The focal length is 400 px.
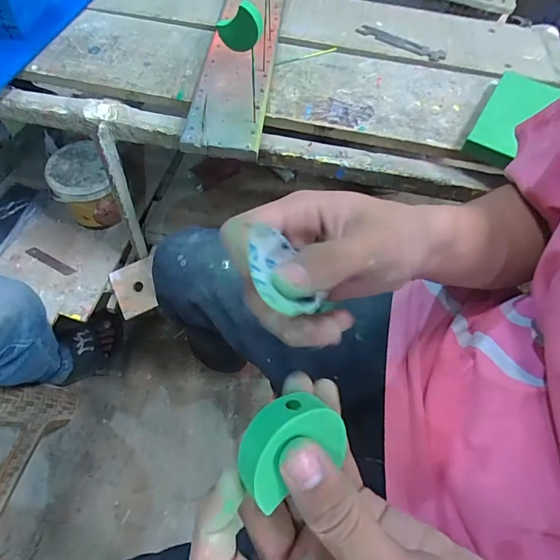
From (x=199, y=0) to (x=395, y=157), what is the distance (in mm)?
457

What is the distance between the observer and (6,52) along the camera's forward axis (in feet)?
1.57

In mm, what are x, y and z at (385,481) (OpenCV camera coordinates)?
(79, 151, 332)

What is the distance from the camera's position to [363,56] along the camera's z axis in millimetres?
565

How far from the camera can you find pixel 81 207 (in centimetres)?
68.7

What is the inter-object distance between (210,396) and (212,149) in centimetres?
64.7

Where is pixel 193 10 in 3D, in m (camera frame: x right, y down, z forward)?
(-0.149, -0.467, 0.628)

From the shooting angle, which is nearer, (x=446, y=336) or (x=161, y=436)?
(x=446, y=336)

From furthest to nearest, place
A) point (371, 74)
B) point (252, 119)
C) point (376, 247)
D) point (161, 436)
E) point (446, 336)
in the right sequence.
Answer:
point (161, 436)
point (371, 74)
point (252, 119)
point (446, 336)
point (376, 247)

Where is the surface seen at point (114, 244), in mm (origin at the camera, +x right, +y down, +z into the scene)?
(-324, -72, 747)

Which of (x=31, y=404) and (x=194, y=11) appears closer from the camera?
(x=194, y=11)

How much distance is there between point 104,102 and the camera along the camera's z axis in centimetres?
48.0

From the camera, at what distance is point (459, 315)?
0.37 meters

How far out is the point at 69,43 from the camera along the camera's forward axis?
515 millimetres

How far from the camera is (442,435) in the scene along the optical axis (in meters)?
0.33

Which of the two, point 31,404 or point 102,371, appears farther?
point 102,371

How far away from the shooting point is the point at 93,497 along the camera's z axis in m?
0.81

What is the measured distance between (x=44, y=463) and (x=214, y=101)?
0.79m

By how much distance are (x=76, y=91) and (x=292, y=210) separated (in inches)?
17.65

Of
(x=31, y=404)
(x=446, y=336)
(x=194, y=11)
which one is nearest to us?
(x=446, y=336)

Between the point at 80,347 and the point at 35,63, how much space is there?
59.6 cm

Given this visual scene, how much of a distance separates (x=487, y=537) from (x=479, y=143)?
1.204 ft

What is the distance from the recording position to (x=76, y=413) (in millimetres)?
864
